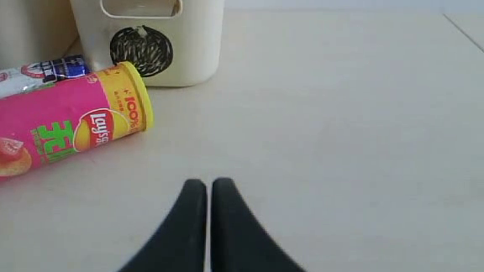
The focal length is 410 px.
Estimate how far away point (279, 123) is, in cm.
43.5
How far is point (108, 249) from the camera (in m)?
0.309
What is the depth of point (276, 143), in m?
0.409
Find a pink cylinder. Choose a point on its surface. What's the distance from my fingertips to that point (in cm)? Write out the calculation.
Where the fingertips would meet: at (212, 206), depth ≈ 12.0 cm
Pink cylinder: at (38, 135), depth ≈ 34.6 cm
Ahead = object depth - fingertip depth = 34.6 - 12.0 = 22.6 cm
Right of the fingertips ≈ -14.5 cm
Down from the fingertips ≈ 0.1 cm
Distance = √(ahead² + right² + down²) = √(22.6² + (-14.5)² + 0.1²) = 26.9 cm
